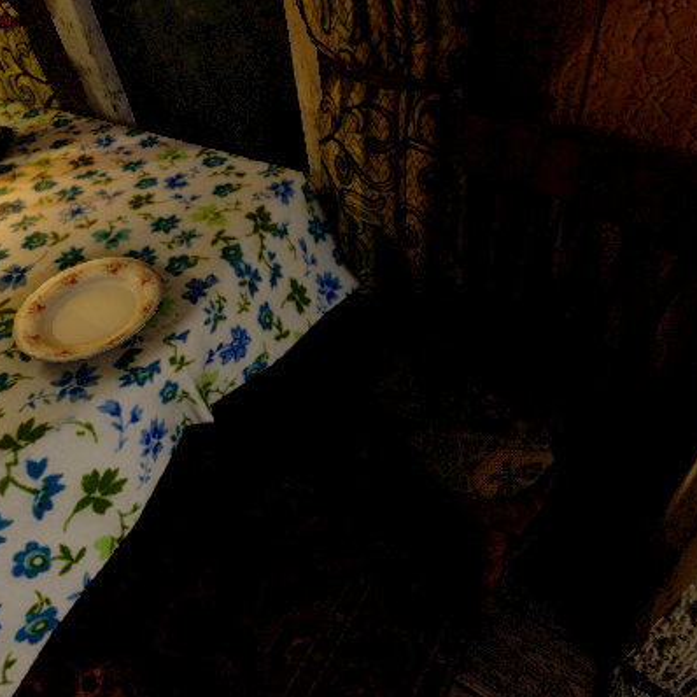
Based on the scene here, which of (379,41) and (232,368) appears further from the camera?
(232,368)

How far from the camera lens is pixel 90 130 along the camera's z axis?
5.68 feet

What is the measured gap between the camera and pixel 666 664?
1.23 m

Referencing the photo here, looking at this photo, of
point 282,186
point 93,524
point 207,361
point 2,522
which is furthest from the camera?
point 282,186

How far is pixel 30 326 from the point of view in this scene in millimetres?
1092

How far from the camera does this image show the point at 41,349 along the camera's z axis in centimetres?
104

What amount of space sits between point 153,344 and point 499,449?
0.72 metres

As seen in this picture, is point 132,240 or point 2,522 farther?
point 132,240

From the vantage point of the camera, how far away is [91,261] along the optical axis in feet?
3.93

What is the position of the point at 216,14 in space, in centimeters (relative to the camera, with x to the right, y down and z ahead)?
(-37, -94, 149)

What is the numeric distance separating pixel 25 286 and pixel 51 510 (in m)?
0.52

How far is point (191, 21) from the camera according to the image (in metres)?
1.55

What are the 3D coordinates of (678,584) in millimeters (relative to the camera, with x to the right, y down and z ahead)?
(590, 416, 1070)

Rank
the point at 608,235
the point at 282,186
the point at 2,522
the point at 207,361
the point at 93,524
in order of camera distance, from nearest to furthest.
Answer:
the point at 2,522
the point at 93,524
the point at 207,361
the point at 608,235
the point at 282,186

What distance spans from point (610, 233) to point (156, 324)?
3.32ft

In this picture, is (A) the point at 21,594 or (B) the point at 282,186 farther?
(B) the point at 282,186

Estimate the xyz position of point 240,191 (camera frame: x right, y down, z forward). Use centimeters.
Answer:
(-28, -41, 140)

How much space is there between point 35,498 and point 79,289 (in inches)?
17.1

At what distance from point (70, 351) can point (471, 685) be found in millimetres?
1219

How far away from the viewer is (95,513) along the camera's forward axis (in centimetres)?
106

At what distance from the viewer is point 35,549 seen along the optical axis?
997 mm

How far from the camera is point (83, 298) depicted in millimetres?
1160

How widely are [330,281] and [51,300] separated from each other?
0.69m
